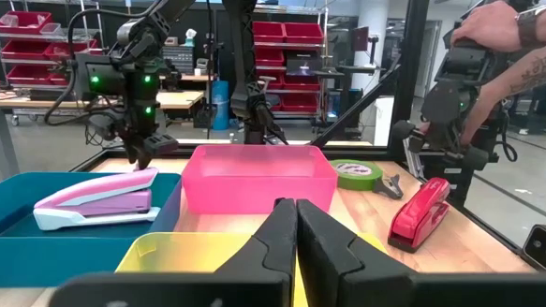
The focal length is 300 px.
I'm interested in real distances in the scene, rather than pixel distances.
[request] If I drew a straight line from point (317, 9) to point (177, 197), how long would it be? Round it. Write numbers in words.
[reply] four hundred forty-four centimetres
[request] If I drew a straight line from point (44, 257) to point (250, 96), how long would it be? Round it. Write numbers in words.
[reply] forty-nine centimetres
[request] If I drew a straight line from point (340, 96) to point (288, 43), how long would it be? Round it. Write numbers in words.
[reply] one hundred seventeen centimetres
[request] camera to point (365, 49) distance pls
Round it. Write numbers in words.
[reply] three hundred fifty-four centimetres
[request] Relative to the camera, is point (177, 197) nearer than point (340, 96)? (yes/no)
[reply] yes
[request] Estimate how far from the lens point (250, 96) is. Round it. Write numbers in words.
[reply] seventy centimetres
